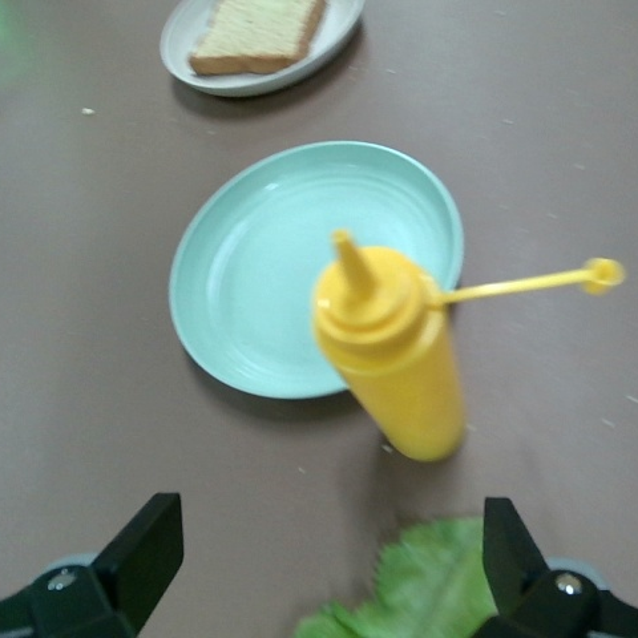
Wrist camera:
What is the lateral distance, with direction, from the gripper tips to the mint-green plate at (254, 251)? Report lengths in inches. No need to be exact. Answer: 3 inches to the left.
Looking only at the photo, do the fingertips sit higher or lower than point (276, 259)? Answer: Lower.
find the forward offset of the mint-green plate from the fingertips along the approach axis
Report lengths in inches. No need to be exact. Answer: 9 inches.
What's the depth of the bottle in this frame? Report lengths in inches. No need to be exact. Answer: 6 inches.
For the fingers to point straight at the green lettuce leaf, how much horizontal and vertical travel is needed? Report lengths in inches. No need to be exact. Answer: 2 inches to the right and 3 inches down.
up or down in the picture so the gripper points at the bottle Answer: Up.
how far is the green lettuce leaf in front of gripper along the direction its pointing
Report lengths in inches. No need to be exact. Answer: 3 inches.
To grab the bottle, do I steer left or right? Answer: Right.
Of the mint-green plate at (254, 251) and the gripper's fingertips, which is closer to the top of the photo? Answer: The mint-green plate at (254, 251).
